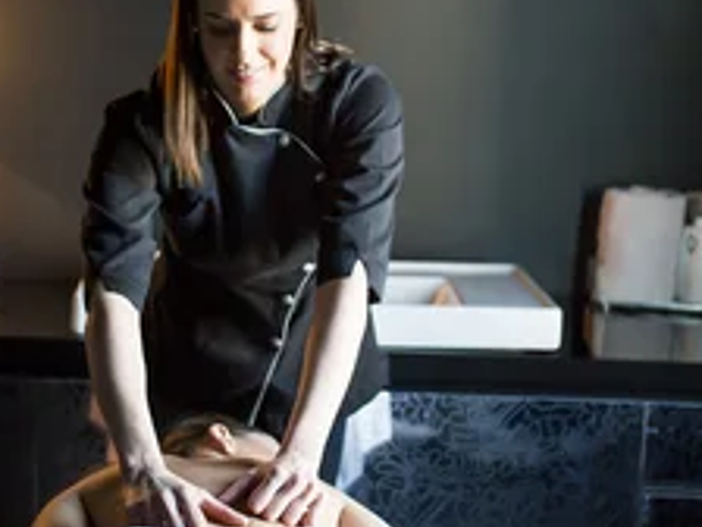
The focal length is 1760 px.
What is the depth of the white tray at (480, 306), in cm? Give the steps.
Edge pixels: (373, 307), (563, 311)
Physical size ≈ 28.8 cm
Apparent size = √((563 - 373)² + (311 - 307)²) = 190 px
Depth = focal length × physical size / apparent size = 1760 × 28.8 / 190 = 266.8 cm
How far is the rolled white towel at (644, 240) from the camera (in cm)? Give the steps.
Edge pixels: (638, 186), (638, 308)
Physical size ≈ 21.3 cm
Apparent size = 308 - 186 = 122 px
Depth = focal length × physical size / apparent size = 1760 × 21.3 / 122 = 307.3 cm
